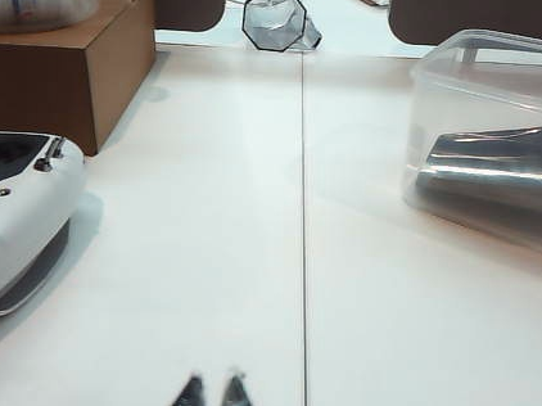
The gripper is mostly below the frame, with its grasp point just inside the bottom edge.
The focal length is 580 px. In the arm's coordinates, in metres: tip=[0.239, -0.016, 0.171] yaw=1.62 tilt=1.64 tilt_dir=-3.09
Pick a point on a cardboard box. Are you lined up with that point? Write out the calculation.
Cardboard box: at (19, 61)
Going straight down, the gripper lands: below the image
Offset right in the image ≈ -0.185 m
Offset up in the image ≈ 0.368 m
Image right, in the arm's axes = (cos(yaw), sin(yaw)) = (cos(1.62), sin(1.62)) = (-0.049, 0.999)
Image up, in the arm's axes = (-sin(yaw), cos(yaw)) = (-0.999, -0.049)
Move = offset right × image right + offset up × image up = -0.185 × (-0.049, 0.999) + 0.368 × (-0.999, -0.049) = (-0.359, -0.203) m
New position = tip + move = (0.239, -0.016) + (-0.359, -0.203) = (-0.120, -0.219) m
Distance to move = √((-0.359)² + (-0.203)²) = 0.412 m
Lined up (within 0.02 m)? 0.412 ≥ 0.02, so no
